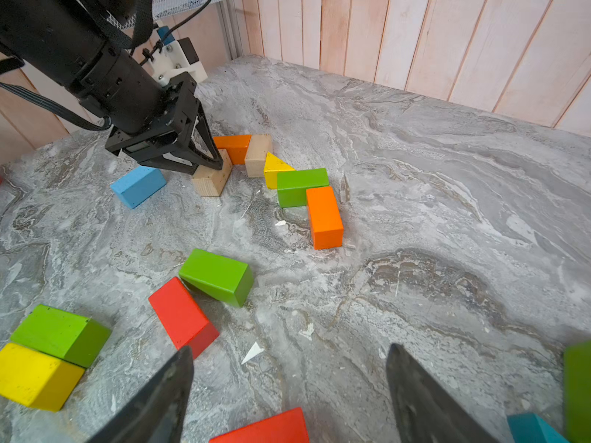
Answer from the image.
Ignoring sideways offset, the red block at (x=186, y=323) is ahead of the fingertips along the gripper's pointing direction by 8 cm.
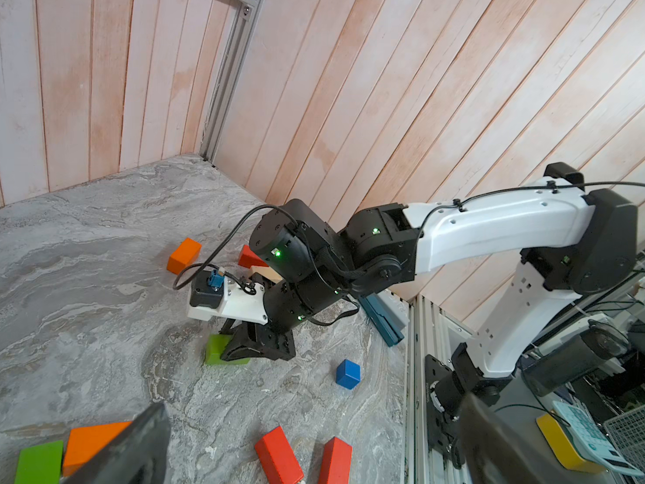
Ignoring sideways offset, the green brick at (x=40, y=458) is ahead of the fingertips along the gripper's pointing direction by 8 cm.
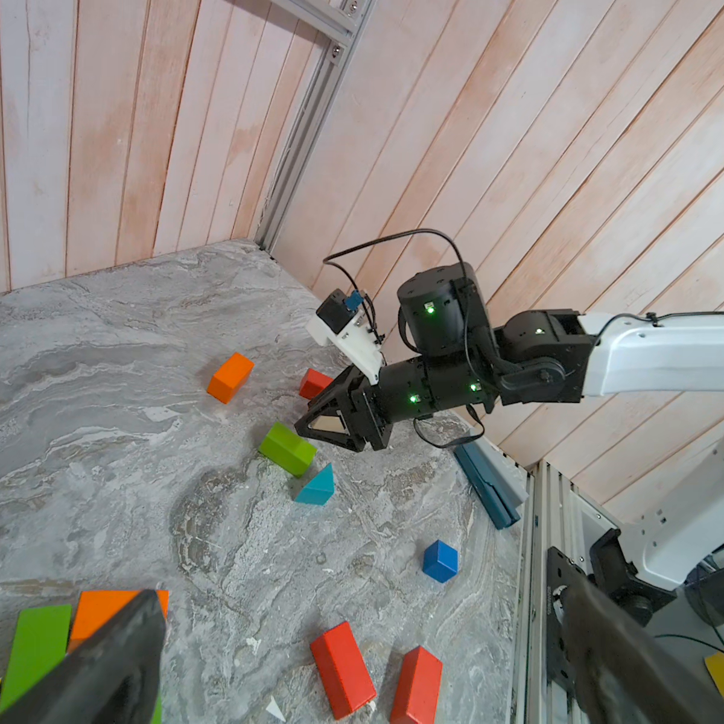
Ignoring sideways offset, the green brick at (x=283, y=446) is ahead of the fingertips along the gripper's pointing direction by 32 cm.
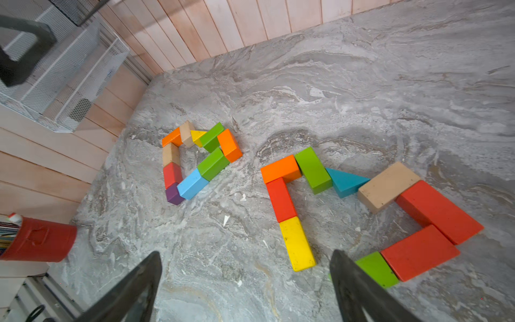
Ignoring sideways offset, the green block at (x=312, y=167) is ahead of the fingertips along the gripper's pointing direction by 18 cm.
